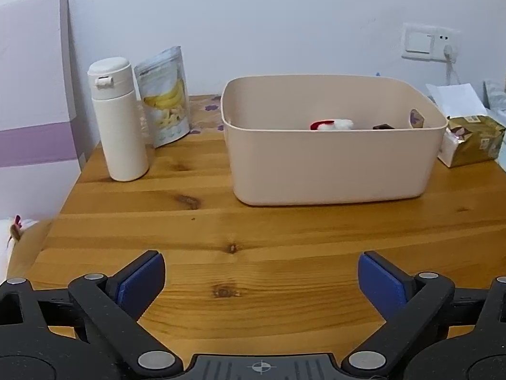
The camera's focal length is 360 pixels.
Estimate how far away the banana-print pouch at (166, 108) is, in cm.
62.4
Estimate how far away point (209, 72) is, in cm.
79.4
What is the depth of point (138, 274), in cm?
11.2
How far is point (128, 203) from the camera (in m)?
0.47
